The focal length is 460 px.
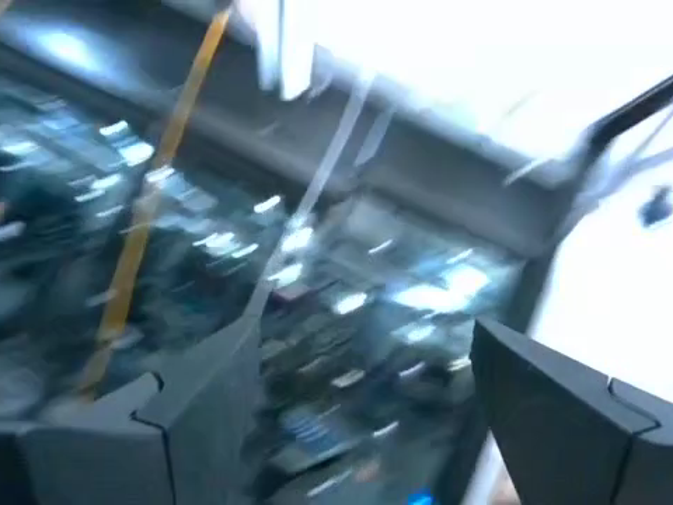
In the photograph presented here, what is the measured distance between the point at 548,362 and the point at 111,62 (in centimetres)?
244.1

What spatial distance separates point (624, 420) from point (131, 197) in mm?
2229

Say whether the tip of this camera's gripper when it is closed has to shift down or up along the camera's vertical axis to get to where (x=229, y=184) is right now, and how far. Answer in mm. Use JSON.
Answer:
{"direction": "up", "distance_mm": 337}

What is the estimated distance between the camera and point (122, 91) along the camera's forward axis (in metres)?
2.061

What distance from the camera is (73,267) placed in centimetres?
196.6

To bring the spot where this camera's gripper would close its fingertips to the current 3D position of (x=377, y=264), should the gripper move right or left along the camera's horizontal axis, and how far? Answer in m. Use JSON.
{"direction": "right", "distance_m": 0.173}

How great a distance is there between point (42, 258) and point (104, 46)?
1017mm

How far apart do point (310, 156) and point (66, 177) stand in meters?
1.118

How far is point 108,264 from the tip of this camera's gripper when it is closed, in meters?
2.138

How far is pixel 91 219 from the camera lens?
2.008 meters

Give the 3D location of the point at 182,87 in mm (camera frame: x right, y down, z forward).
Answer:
(-719, -771, 2101)

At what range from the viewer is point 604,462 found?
63 millimetres

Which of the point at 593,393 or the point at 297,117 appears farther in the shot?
the point at 297,117

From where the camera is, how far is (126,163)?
6.784 ft

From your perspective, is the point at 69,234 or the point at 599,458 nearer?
the point at 599,458

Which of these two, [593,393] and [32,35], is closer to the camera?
[593,393]

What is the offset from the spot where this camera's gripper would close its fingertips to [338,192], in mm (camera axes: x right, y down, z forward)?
(1, -291, 1966)

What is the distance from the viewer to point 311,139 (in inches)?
83.93

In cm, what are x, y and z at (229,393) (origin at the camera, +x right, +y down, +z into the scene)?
(-1.9, 2.5, 8.1)

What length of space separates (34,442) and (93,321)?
2.186m

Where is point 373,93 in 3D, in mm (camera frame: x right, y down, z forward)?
(174, -752, 2156)

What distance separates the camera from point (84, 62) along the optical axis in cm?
205.4

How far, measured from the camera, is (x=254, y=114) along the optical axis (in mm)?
2140

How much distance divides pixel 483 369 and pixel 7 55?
8.682ft

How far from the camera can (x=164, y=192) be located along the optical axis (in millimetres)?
2067
